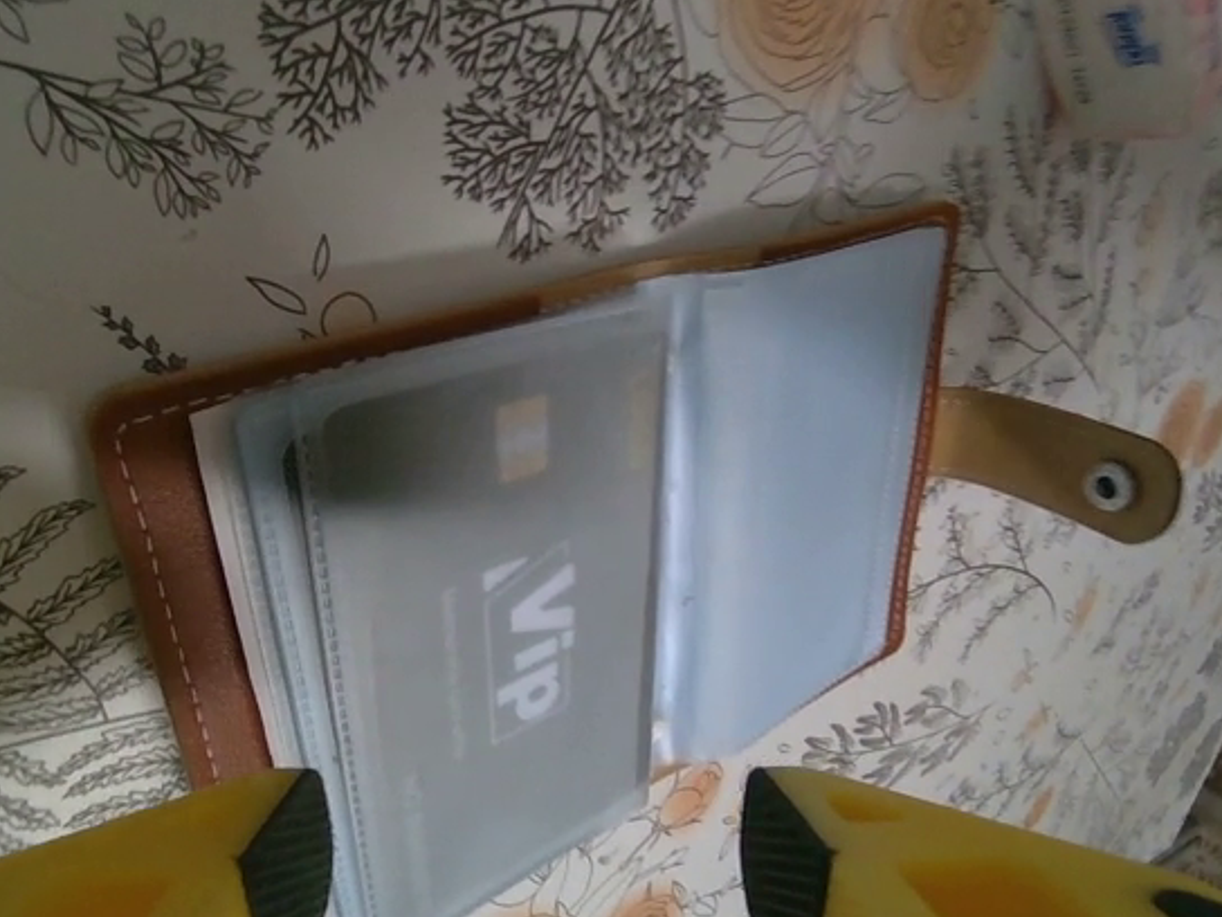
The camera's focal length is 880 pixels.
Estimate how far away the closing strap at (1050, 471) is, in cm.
17.8
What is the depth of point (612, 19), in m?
0.11
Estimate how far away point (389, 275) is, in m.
0.11
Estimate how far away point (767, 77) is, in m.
0.13
